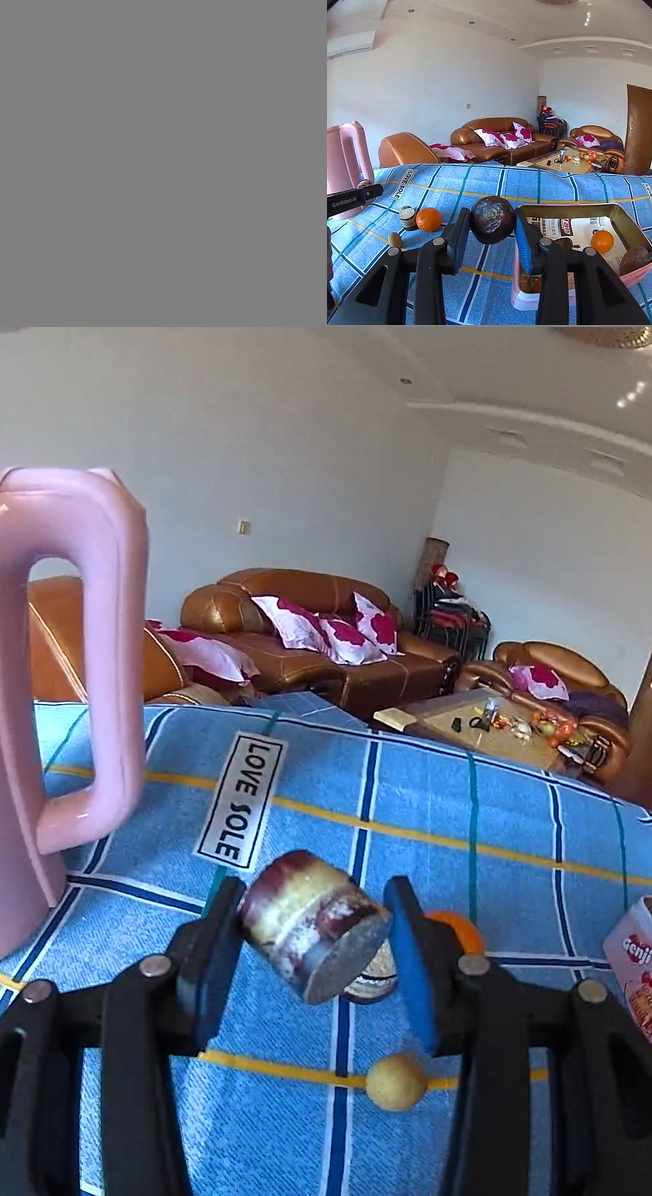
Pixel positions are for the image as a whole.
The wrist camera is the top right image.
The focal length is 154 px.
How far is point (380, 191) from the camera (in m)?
0.187
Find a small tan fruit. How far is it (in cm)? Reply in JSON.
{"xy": [395, 239], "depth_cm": 19.0}
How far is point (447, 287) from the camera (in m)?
0.141
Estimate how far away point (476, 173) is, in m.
0.341
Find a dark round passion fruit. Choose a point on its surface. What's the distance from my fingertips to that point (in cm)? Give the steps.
Where the fingertips would meet: pixel (491, 214), depth ≈ 12.9 cm
Dark round passion fruit: pixel (492, 219), depth ≈ 10.3 cm
Ahead = object depth − fingertip depth = 10.3 − 12.9 = -2.6 cm
Right of the fingertips ≈ 0.1 cm
Down from the fingertips ≈ -0.4 cm
Distance = √(ahead² + right² + down²) = √((-2.6)² + 0.1² + (-0.4)²) = 2.6 cm
